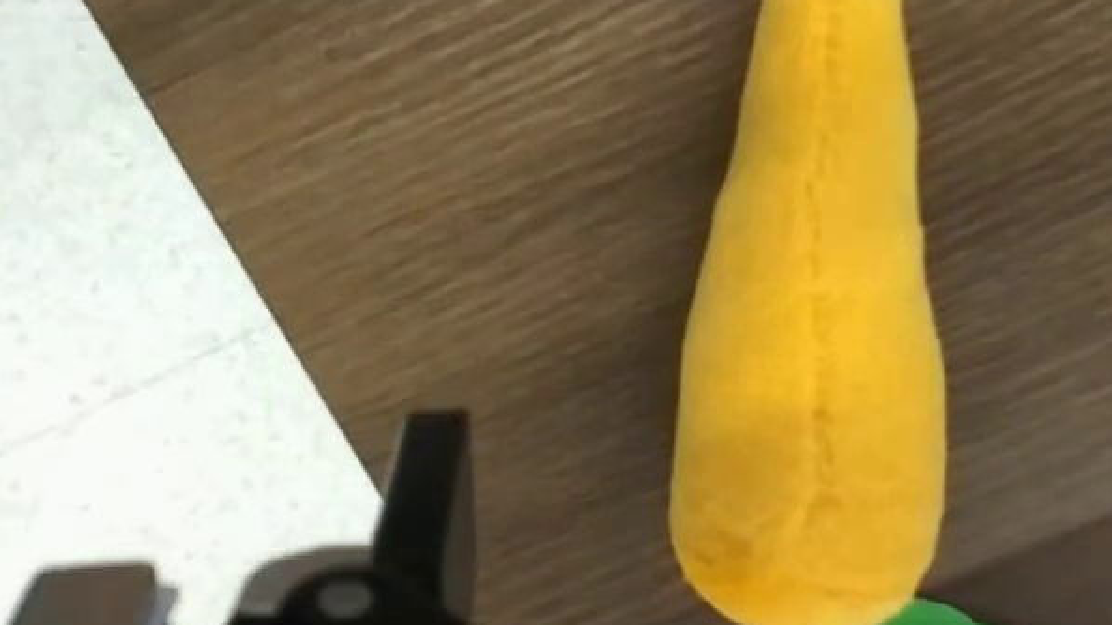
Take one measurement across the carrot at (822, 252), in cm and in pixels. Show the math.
Real span ~ 3.1 cm
Edge pixels: (705, 247), (925, 258)
Span in pixels = sqrt((925 - 705)**2 + (258 - 247)**2) = 220 px
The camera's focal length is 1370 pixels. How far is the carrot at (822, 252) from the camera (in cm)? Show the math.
Distance from the camera = focal length * real span / span in pixels = 1370 * 3.1 / 220 = 19.3 cm
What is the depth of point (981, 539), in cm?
24.4
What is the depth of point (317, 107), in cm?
22.2
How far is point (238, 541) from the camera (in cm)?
103.1
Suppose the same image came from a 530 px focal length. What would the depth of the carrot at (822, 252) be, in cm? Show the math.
Distance from the camera = focal length * real span / span in pixels = 530 * 3.1 / 220 = 7.5 cm
